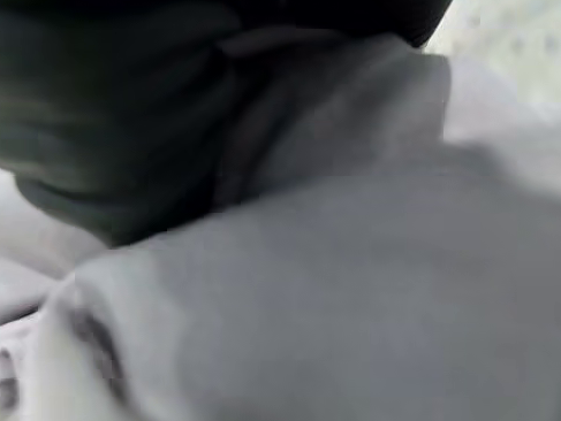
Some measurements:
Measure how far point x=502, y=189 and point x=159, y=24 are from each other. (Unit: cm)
8.8 centimeters
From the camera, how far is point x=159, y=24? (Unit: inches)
1.9 inches
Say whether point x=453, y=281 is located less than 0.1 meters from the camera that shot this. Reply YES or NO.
YES
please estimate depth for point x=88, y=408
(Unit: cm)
5.7 centimeters
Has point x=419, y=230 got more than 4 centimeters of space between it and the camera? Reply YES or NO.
YES
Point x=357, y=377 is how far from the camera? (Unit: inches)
2.5 inches
